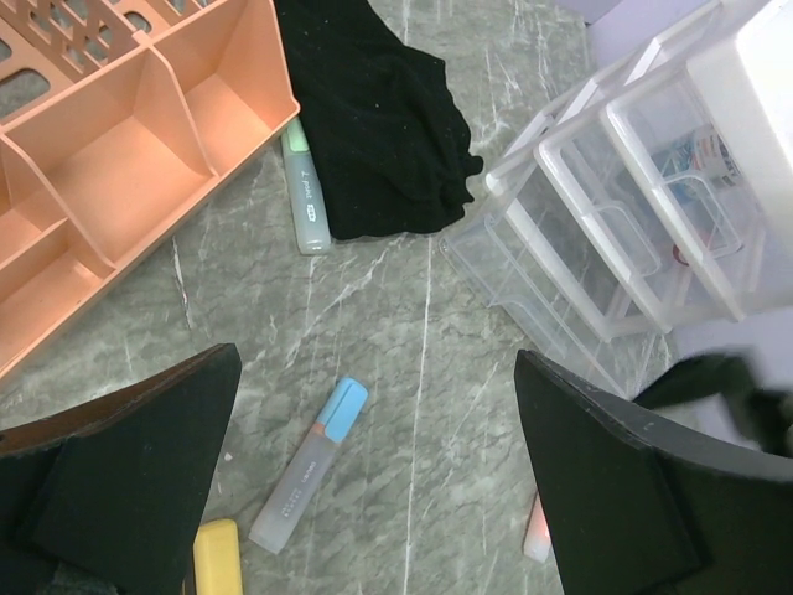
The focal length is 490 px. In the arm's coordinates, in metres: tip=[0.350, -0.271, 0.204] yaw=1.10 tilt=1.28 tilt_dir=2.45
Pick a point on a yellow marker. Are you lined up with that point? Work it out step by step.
Yellow marker: at (216, 548)
Going straight down, the gripper lands at: (207, 408)
Error right in the image ~ 0.011 m
Error up in the image ~ -0.076 m
Image right, in the arm's axes = (cos(yaw), sin(yaw)) = (cos(1.10), sin(1.10)) = (0.454, 0.891)
Image up, in the arm's axes = (-sin(yaw), cos(yaw)) = (-0.891, 0.454)
Move = error right * image right + error up * image up = 0.011 * (0.454, 0.891) + (-0.076) * (-0.891, 0.454) = (0.073, -0.025) m
Goal = tip + move = (0.350, -0.271) + (0.073, -0.025) = (0.423, -0.296) m
Length of the move = sqrt(0.073**2 + (-0.025)**2) = 0.077 m
Lined up (within 0.02 m)? 0.077 >= 0.02, so no
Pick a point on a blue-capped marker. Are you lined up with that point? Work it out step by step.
Blue-capped marker: at (276, 521)
Going straight down, the gripper lands at: (207, 408)
Error right in the image ~ 0.045 m
Error up in the image ~ -0.065 m
Image right, in the arm's axes = (cos(yaw), sin(yaw)) = (cos(1.10), sin(1.10)) = (0.454, 0.891)
Image up, in the arm's axes = (-sin(yaw), cos(yaw)) = (-0.891, 0.454)
Move = error right * image right + error up * image up = 0.045 * (0.454, 0.891) + (-0.065) * (-0.891, 0.454) = (0.078, 0.011) m
Goal = tip + move = (0.350, -0.271) + (0.078, 0.011) = (0.428, -0.260) m
Length of the move = sqrt(0.078**2 + 0.011**2) = 0.079 m
Lined up (within 0.02 m)? 0.079 >= 0.02, so no
